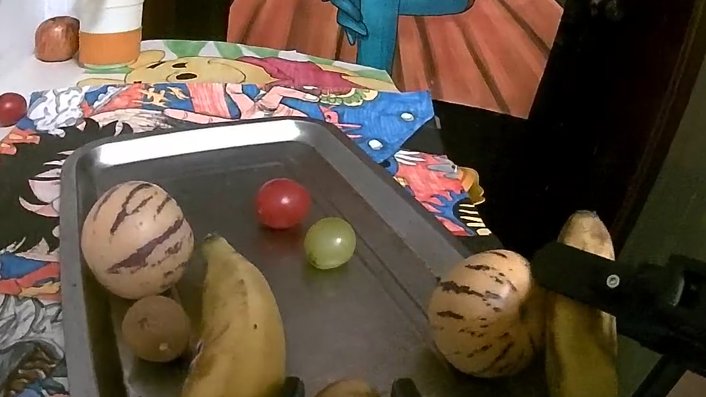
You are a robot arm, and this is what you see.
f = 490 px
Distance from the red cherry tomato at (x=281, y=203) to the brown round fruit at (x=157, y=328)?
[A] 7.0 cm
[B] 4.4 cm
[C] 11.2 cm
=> [C]
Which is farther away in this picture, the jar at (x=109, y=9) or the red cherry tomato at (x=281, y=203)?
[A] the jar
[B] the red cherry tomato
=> [A]
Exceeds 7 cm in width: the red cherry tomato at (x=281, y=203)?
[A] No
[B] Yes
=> [A]
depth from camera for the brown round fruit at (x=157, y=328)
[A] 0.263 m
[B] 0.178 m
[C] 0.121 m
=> [B]
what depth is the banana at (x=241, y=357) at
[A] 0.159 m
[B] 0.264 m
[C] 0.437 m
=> [A]
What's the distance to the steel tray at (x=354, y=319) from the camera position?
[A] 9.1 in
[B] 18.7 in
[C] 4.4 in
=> [A]
